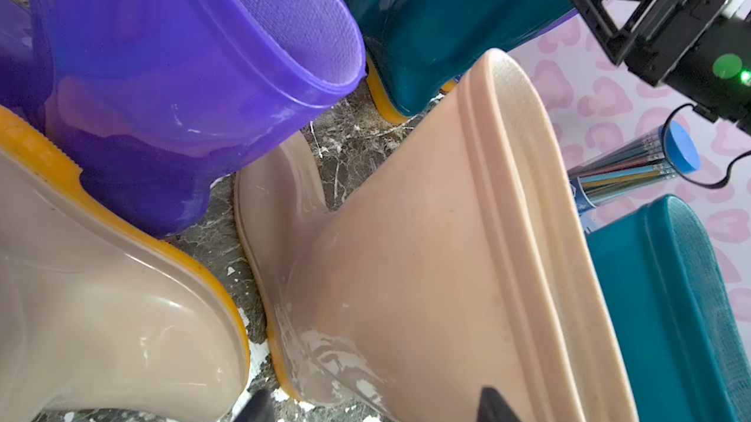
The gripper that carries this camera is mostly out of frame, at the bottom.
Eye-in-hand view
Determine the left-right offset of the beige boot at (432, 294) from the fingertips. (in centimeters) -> Right: 2.7 centimeters
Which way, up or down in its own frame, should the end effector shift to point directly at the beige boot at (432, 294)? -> Down
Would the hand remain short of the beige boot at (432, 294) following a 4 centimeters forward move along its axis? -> Yes
